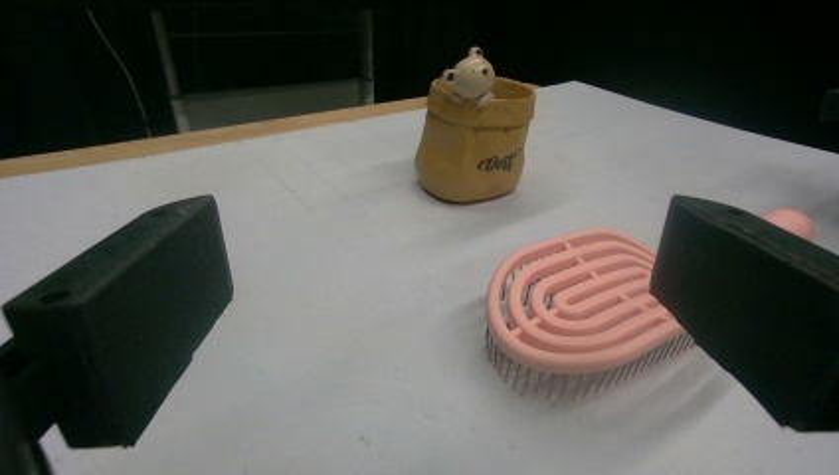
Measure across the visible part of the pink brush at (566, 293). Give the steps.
True size ≈ 7.3 cm
Opposite edges: (543, 241), (607, 386)
Apparent size = √((607 - 543)² + (386 - 241)²) = 158 px
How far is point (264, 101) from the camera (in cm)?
168.4
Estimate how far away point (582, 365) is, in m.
0.162
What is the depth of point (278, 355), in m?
0.195
